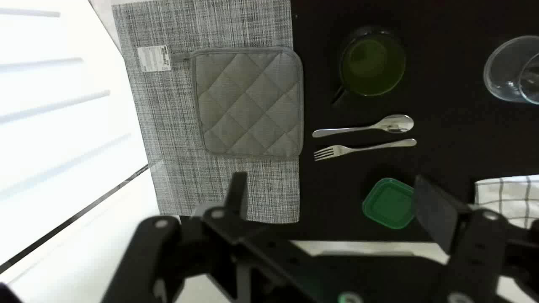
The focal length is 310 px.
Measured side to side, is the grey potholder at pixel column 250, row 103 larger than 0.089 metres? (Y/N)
Y
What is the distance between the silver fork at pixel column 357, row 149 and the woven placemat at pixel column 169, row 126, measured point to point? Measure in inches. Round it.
15
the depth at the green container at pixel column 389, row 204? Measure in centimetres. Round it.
56
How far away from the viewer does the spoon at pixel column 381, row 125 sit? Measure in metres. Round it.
0.54
